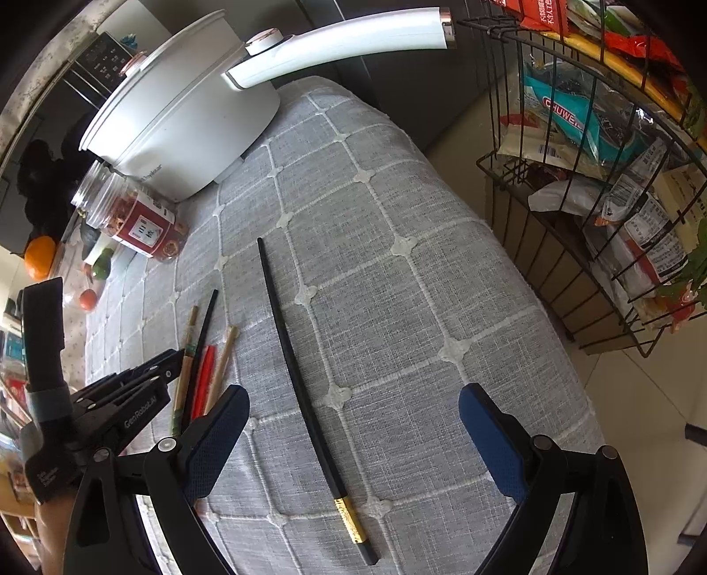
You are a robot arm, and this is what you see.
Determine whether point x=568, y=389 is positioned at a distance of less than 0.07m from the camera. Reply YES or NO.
NO.
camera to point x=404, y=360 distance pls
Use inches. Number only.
5.6
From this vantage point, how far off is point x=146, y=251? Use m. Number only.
0.221
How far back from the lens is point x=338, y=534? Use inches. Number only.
4.8
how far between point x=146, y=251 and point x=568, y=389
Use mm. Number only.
368
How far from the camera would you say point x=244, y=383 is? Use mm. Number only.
174
